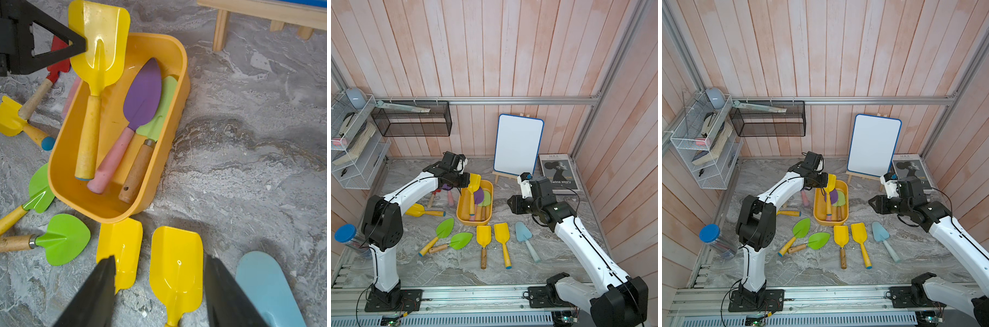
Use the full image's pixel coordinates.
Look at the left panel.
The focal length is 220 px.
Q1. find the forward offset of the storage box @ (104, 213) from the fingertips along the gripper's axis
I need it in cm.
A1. ~15.2 cm

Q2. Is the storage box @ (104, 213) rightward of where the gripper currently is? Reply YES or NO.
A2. NO

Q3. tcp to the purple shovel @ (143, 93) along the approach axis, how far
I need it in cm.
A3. ~29.2 cm

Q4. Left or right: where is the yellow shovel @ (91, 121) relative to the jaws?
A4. left

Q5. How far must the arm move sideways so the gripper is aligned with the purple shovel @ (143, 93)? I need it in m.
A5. left 0.032 m

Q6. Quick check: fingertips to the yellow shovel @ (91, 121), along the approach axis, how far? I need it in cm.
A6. ~20.1 cm

